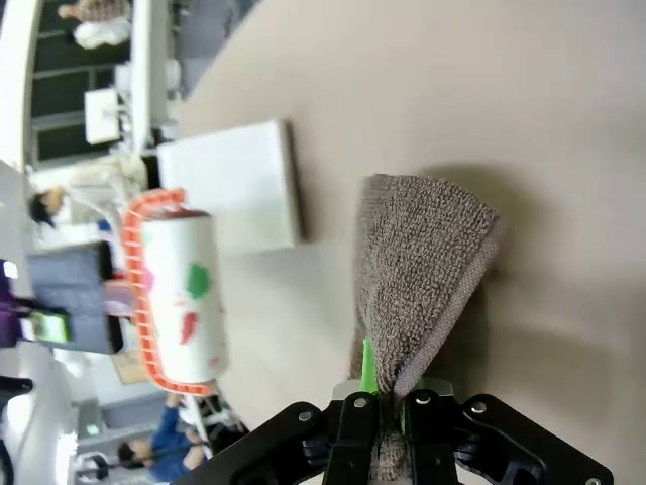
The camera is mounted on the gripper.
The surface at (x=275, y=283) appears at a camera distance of 35.8 cm.
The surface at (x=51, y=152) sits 398.7 cm from the camera.
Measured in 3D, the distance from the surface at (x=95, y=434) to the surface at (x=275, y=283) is 561.0 cm.
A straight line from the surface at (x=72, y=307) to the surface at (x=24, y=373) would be 441.0 cm long.
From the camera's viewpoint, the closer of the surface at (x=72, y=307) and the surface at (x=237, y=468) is the surface at (x=237, y=468).
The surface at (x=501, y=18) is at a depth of 12.0 cm.
